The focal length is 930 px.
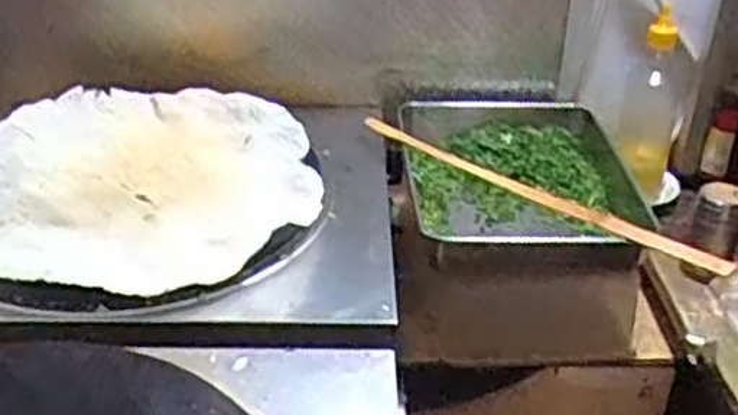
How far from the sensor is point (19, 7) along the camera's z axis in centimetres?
113.6

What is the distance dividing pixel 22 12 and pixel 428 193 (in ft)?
1.782

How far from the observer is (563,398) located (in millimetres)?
1008

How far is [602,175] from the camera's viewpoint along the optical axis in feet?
3.581

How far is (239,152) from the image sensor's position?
0.968 metres

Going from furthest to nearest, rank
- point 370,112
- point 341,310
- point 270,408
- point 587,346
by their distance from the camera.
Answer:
1. point 370,112
2. point 587,346
3. point 341,310
4. point 270,408

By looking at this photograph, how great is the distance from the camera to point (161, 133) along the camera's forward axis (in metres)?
1.000

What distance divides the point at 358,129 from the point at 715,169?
482mm

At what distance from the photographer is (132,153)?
948 millimetres

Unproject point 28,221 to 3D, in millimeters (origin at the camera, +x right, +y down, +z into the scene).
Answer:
(-319, 13, 867)

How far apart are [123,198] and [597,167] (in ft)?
1.778

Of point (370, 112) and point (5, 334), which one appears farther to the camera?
point (370, 112)

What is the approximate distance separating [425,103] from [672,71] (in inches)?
11.91

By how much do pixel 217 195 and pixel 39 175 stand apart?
0.573 ft

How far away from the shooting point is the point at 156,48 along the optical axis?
117.7cm

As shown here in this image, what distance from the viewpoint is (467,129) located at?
1.155 m

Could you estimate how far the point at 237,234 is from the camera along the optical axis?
84.7cm

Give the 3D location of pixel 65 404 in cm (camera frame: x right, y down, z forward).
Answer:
(-22.0, 14.3, 67.0)

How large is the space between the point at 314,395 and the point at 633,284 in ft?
1.282

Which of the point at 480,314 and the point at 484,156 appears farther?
the point at 484,156

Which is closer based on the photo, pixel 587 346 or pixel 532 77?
pixel 587 346

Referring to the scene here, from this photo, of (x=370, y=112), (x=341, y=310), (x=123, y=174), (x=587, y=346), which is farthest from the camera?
(x=370, y=112)

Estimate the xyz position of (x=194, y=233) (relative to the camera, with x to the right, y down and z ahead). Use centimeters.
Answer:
(-16.1, 2.4, 85.7)
